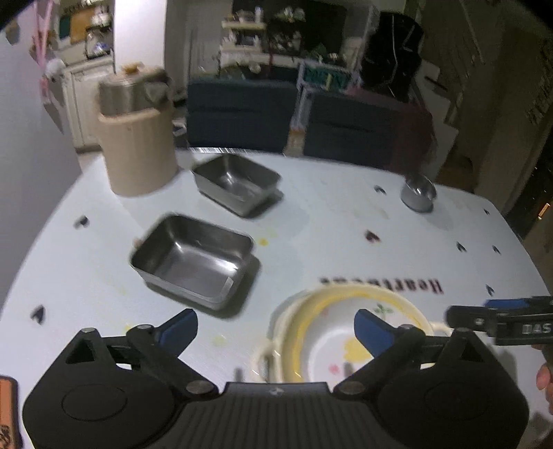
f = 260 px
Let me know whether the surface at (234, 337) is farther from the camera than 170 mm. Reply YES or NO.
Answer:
YES
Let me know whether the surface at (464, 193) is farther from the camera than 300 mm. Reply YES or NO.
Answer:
YES
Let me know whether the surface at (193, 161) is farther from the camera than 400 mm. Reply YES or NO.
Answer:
YES
